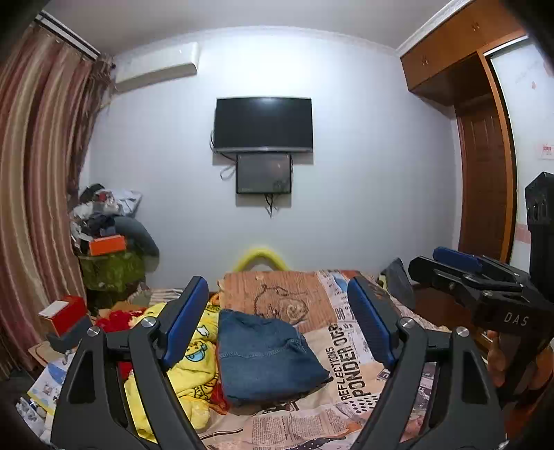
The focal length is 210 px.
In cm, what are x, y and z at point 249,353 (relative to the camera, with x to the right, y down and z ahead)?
(-6.8, 32.0, 44.7)

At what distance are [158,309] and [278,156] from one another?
122.7cm

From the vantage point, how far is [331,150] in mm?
1562

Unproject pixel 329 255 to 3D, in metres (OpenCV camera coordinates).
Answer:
(0.421, 0.263, 1.687)

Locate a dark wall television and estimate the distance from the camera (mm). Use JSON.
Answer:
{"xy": [263, 125], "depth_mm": 1423}

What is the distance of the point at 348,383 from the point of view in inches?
14.64

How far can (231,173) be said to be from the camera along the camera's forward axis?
5.036ft

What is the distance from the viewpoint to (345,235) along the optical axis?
167.3cm

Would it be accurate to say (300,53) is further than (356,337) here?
Yes

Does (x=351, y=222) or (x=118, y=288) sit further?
(x=351, y=222)

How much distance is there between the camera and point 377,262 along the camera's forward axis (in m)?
1.74

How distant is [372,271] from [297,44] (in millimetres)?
2160

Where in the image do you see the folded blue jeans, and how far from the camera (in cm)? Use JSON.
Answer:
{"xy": [267, 357], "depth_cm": 44.7}

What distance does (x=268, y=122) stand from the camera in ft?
4.67

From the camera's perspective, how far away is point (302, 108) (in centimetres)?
142.6

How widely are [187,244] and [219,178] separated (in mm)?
583

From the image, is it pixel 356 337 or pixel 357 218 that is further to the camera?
pixel 357 218

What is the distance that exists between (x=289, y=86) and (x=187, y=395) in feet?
6.22

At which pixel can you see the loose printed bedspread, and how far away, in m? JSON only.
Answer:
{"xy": [350, 374], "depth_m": 0.401}

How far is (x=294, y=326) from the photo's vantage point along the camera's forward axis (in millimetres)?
685
